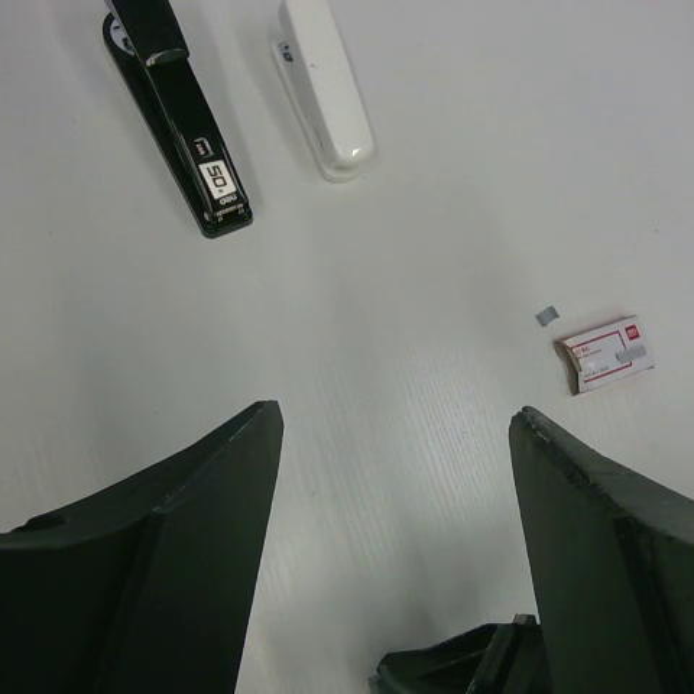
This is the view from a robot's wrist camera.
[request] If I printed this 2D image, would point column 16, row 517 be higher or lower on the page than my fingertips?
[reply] Lower
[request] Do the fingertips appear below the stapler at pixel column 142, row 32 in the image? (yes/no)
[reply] Yes
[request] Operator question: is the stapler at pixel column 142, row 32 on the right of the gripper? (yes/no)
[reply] No
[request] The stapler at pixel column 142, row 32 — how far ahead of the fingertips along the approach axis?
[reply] 22.7 cm
